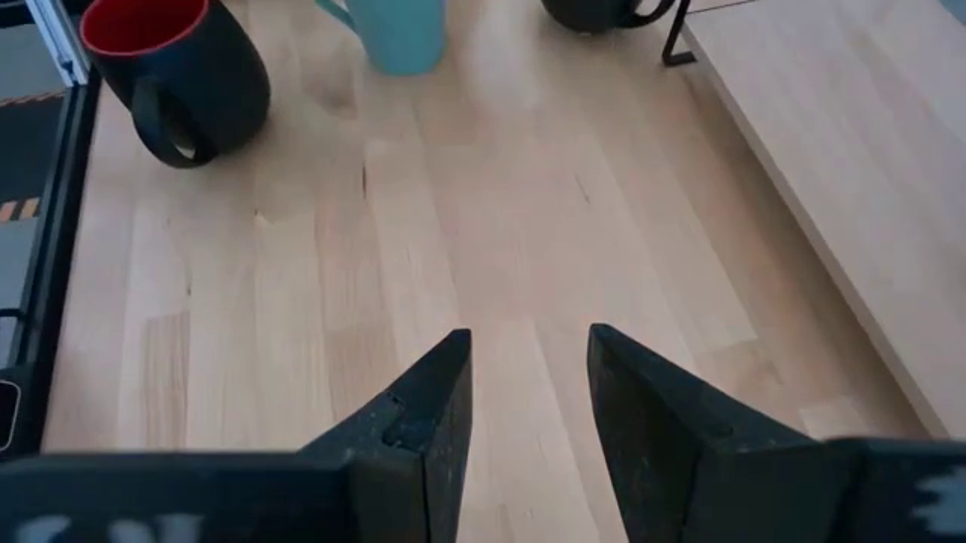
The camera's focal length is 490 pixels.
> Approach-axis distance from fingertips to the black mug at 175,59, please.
approx. 25.3 centimetres
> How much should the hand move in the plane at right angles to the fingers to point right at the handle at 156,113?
22.8 centimetres left; 4.1 centimetres up
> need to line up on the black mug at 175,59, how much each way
21.4 centimetres left; 7.5 centimetres up
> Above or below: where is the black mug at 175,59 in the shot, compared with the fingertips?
above
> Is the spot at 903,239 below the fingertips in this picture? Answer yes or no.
no
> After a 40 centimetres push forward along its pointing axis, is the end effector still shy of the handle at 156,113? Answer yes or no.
no
